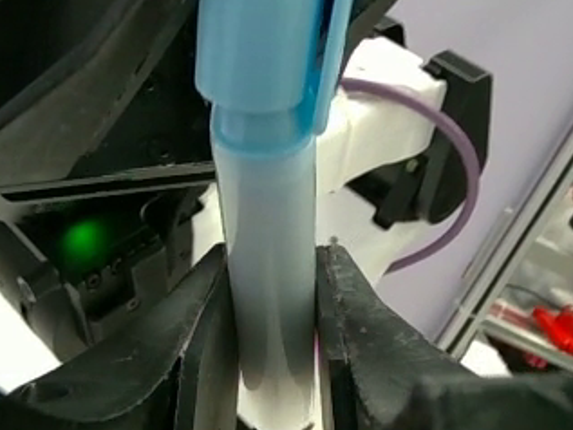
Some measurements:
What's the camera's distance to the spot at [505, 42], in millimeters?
739 mm
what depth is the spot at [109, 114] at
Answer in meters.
0.100 m
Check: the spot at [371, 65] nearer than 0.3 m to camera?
nope
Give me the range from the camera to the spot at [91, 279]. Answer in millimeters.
240 mm
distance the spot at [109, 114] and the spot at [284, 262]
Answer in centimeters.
3.5 cm
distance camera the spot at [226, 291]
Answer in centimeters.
11.9 cm
